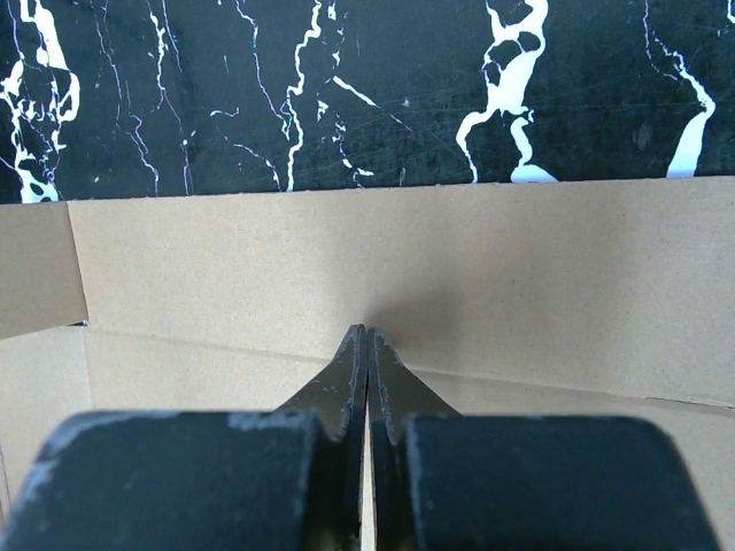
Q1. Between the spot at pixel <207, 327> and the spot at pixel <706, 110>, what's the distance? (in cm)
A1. 18 centimeters

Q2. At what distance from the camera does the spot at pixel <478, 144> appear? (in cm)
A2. 13 centimeters

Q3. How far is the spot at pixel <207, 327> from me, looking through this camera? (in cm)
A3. 18 centimeters

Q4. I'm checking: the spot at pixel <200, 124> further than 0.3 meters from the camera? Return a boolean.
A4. false

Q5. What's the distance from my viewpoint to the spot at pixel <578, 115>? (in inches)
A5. 5 inches

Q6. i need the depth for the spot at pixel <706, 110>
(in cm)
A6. 11 centimeters

